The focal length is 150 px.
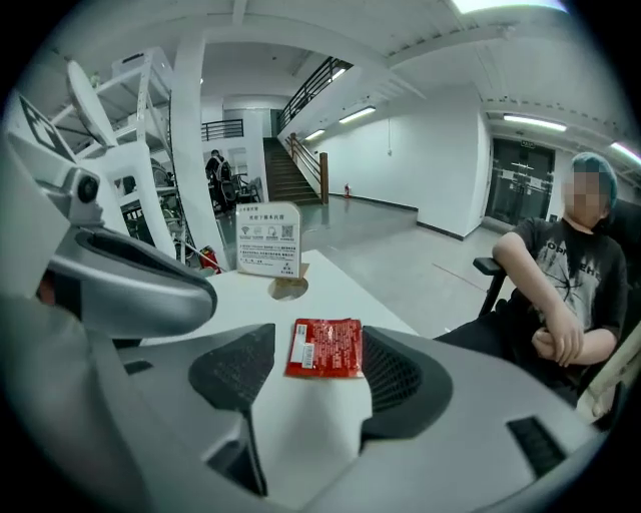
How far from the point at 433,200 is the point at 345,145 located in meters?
3.17

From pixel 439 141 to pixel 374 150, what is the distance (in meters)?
1.69

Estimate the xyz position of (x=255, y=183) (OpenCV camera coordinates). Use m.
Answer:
(-1.406, -1.592, 3.097)

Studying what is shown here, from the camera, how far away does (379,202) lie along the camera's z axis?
147.55 inches

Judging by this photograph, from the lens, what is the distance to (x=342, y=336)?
5.38 inches

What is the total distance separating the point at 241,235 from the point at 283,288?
0.358 ft

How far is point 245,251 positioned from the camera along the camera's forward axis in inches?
9.17

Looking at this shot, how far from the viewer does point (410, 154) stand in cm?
258.2

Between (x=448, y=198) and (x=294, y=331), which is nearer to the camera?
(x=294, y=331)

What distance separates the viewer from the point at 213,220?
4.073 ft

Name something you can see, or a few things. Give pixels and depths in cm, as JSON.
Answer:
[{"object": "tea bag", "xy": [326, 347], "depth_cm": 12.8}]

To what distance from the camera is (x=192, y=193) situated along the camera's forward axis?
103.5 cm

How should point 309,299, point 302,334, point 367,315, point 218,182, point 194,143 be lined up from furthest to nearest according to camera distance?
point 218,182, point 194,143, point 309,299, point 367,315, point 302,334

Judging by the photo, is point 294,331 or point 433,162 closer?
point 294,331

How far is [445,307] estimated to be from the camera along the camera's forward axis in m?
1.04

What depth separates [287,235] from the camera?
214 mm

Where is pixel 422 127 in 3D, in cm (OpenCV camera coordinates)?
(206.6, -251.2, 210.9)

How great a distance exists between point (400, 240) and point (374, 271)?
1.07 meters
